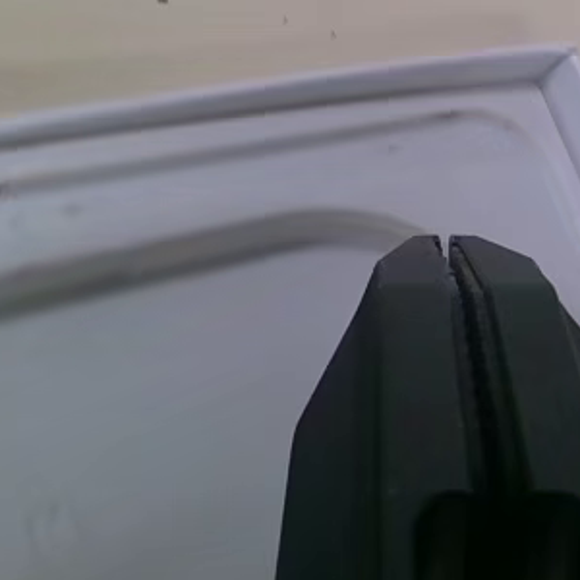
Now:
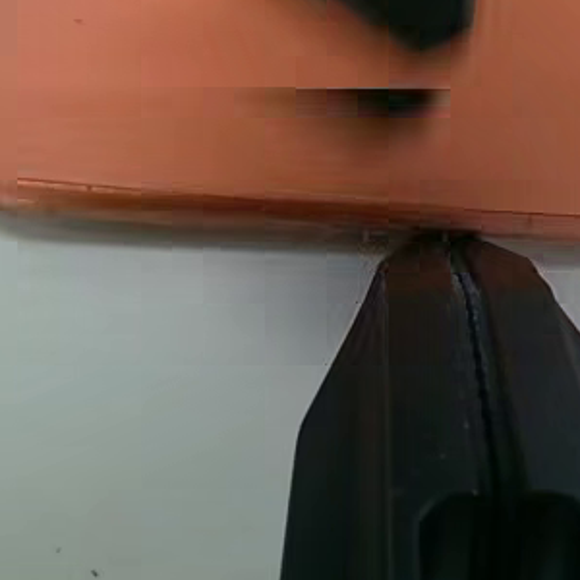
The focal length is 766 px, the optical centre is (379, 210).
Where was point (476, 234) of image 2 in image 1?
on the gripper
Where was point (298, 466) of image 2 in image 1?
on the gripper
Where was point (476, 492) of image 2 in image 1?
on the gripper
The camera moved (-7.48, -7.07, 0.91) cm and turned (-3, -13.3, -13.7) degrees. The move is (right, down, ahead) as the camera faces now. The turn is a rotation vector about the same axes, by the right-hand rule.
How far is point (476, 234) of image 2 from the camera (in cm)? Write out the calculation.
In image 1: it moves with the camera, so can't triangulate
Estimated depth ≈ 9.0 cm
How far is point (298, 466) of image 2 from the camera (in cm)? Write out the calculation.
In image 1: it moves with the camera, so can't triangulate
Estimated depth ≈ 6.3 cm
